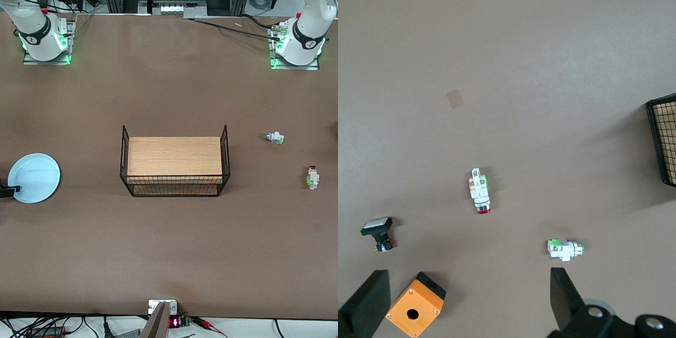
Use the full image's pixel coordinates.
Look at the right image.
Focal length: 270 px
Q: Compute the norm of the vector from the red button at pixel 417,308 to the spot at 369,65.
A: Straight line: 44.8 cm.
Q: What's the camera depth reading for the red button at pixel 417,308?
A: It's about 47.9 cm away.
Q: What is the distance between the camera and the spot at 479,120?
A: It's 50.1 cm away.
